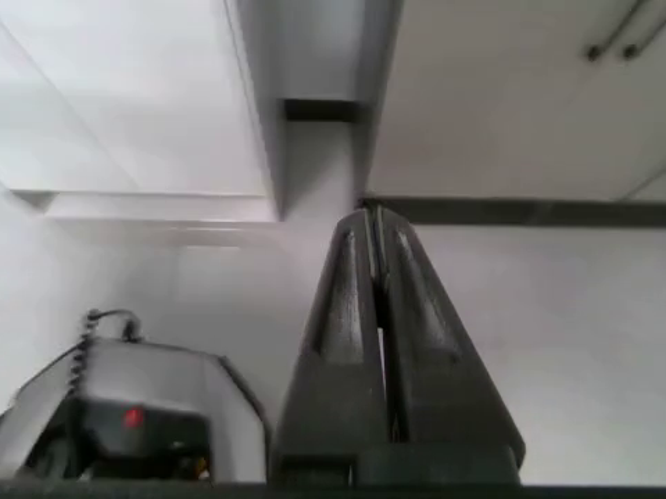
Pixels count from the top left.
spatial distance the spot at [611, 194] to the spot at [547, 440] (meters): 0.656
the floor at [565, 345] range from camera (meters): 1.146
